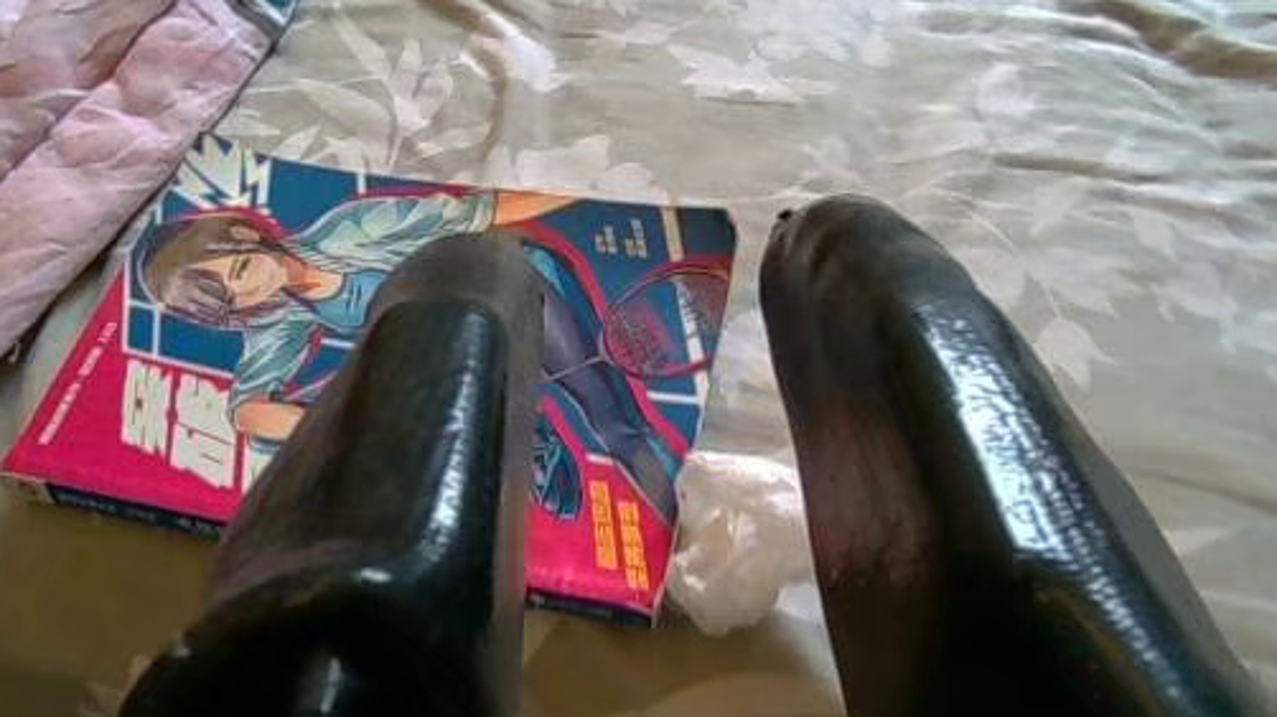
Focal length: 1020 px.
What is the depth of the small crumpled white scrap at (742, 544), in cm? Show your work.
Physical span ≈ 5.5 cm
Edge pixels: (731, 632), (754, 455)
Span in pixels = √((754 − 731)² + (632 − 455)²) = 178 px
Depth = focal length × physical span / span in pixels = 1020 × 5.5 / 178 = 31.5 cm
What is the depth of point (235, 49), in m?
0.42
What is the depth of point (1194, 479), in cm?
32.8
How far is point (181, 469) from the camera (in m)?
0.31
